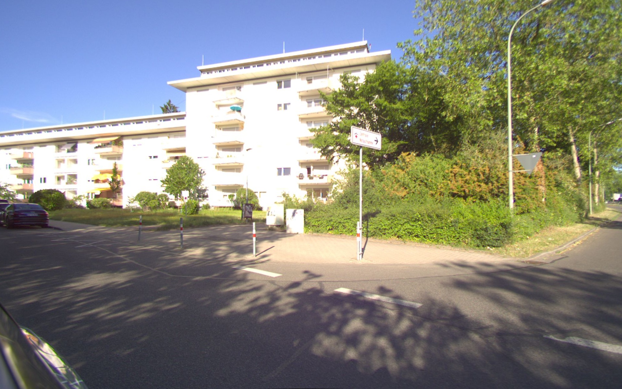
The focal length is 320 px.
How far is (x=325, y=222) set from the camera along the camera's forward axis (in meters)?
14.0

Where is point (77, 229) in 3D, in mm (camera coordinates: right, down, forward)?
(-15004, 2327, 21182)

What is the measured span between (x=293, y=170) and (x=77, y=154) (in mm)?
42977

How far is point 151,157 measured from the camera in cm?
5057

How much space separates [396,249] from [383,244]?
1112 millimetres

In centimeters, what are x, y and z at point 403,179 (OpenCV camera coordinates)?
(461, -66, 1527)

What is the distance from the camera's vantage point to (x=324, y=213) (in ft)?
47.7

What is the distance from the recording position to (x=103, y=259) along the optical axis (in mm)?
9402

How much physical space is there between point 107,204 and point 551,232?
2201 inches

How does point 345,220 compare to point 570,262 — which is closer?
point 570,262

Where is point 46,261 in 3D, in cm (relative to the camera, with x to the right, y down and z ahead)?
(-736, 188, 917)

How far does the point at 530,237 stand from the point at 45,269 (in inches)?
584

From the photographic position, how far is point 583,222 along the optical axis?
70.1 feet

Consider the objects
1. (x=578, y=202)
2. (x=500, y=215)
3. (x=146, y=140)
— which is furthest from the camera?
(x=146, y=140)

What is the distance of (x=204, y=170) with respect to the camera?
45.2 m

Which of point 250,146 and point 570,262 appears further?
point 250,146

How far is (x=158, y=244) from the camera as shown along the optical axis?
12.7m

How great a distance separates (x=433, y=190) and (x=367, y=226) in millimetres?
4618

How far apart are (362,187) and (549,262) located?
7.68 m

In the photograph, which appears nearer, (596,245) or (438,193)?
(596,245)

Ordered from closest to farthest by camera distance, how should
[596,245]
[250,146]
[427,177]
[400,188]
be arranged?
[596,245] → [427,177] → [400,188] → [250,146]

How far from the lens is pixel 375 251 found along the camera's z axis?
34.3 ft

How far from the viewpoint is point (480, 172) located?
1394 cm
